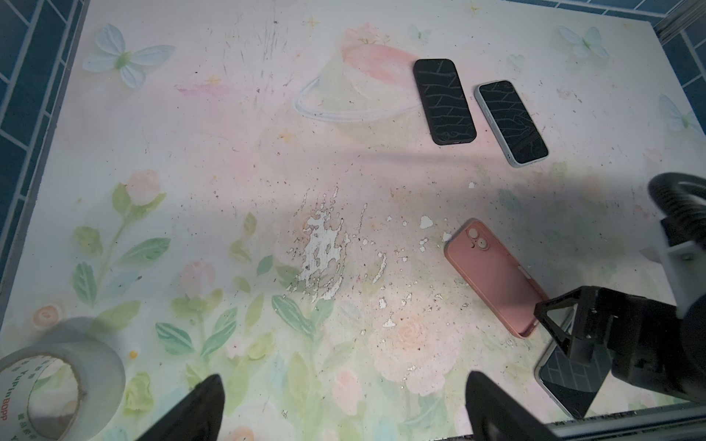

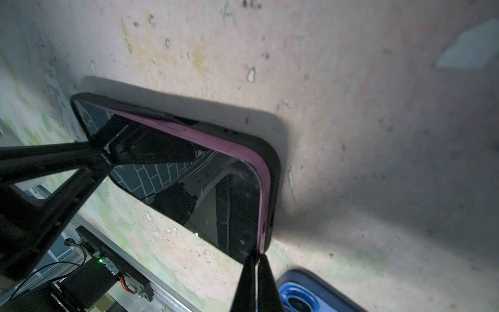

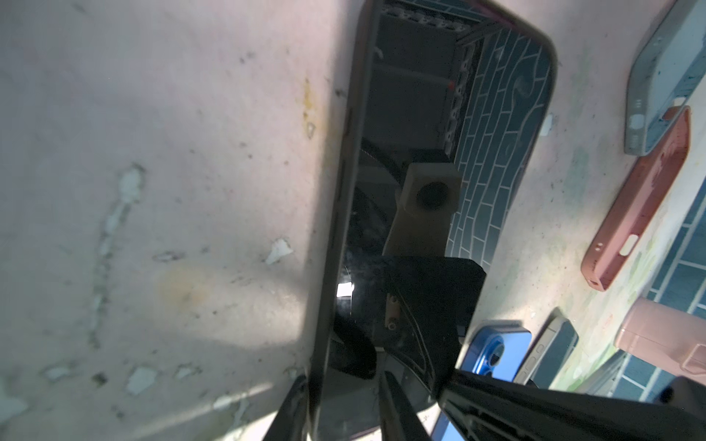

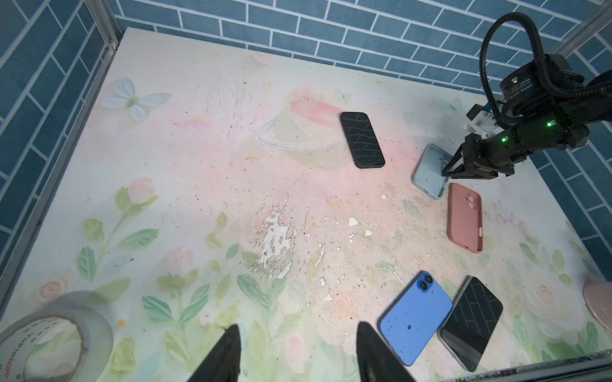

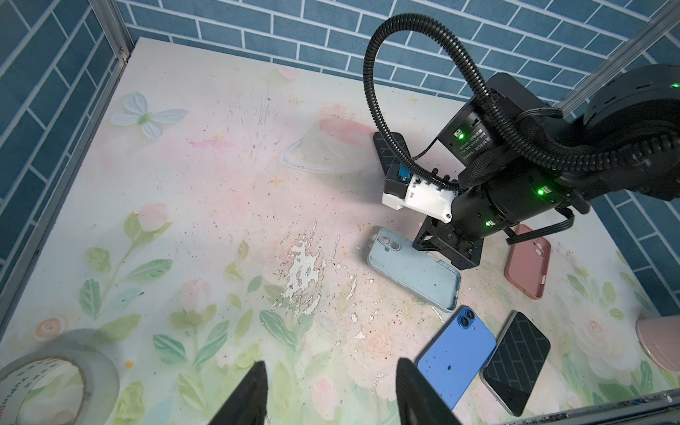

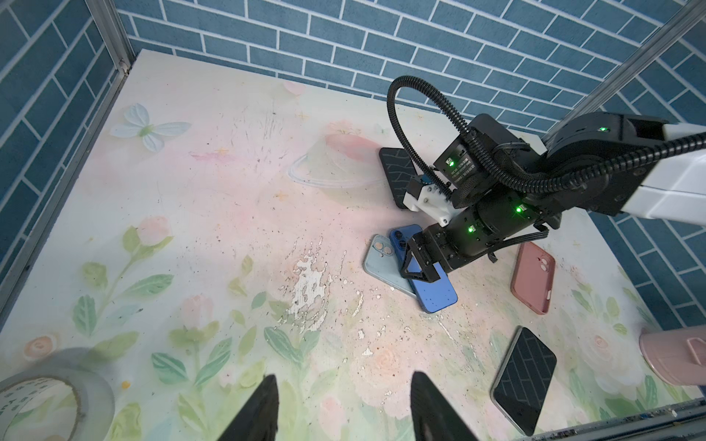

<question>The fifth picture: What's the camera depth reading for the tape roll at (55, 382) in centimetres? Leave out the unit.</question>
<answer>25.4</answer>
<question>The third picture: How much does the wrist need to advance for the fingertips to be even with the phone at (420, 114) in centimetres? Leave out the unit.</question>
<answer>3.1</answer>
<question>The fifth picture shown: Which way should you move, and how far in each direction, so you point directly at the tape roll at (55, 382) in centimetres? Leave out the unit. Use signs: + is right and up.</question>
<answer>-29.5, -16.0</answer>
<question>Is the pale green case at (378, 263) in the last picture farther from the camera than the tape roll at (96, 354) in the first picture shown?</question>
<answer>yes</answer>
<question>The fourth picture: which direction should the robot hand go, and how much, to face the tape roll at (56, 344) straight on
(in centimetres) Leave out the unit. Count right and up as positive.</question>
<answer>-28.9, -16.3</answer>
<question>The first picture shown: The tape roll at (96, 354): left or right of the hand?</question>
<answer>left</answer>
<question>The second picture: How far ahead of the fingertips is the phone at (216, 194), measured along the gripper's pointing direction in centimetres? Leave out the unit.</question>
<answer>1.2</answer>
